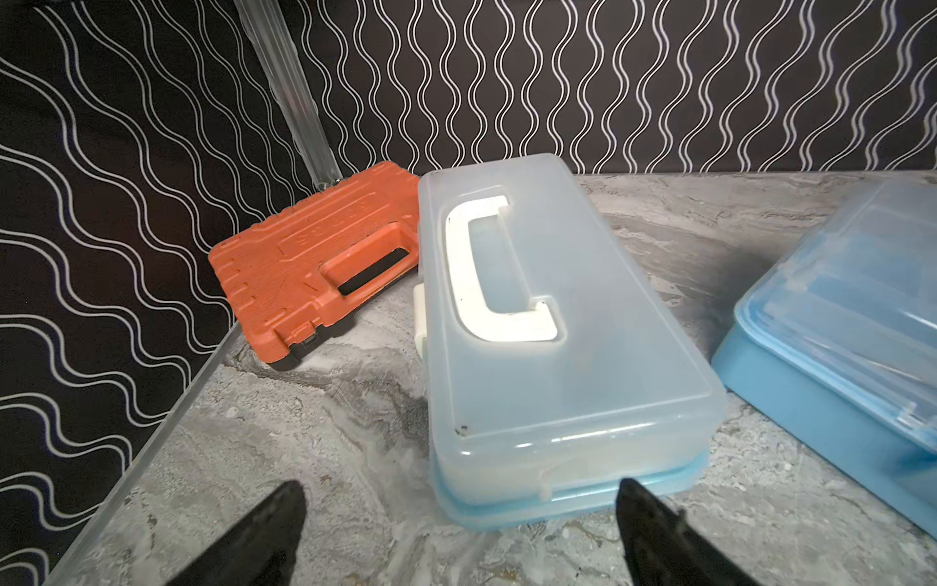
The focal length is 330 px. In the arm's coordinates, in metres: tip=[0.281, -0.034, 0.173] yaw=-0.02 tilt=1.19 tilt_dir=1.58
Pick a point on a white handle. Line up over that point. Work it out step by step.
White handle: at (525, 326)
Going straight down, the gripper lands at: (476, 521)
Error right in the image ≈ 0.033 m
Error up in the image ≈ 0.083 m
Image right, in the arm's axes = (cos(yaw), sin(yaw)) = (cos(-0.02), sin(-0.02)) = (1.000, -0.020)
Image up, in the arm's axes = (-sin(yaw), cos(yaw)) = (0.020, 1.000)
Move = error right × image right + error up × image up = 0.033 × (1.000, -0.020) + 0.083 × (0.020, 1.000) = (0.035, 0.082) m
Target = tip + move = (0.281, -0.034) + (0.035, 0.082) = (0.316, 0.048) m
Length of the move = √(0.035² + 0.082²) = 0.089 m
Lined up before the move (within 0.02 m)? 0.089 ≥ 0.02, so no
